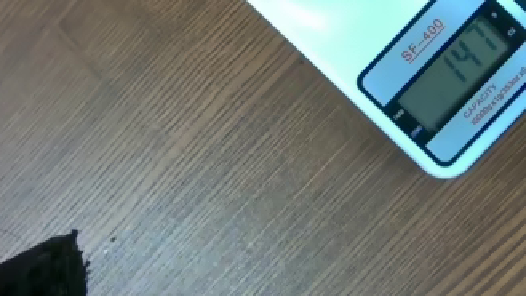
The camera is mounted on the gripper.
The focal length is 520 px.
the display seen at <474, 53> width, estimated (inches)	0.9
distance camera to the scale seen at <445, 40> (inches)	8.8
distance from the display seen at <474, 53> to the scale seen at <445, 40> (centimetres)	1.4
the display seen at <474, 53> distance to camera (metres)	0.223
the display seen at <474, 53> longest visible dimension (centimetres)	5.1
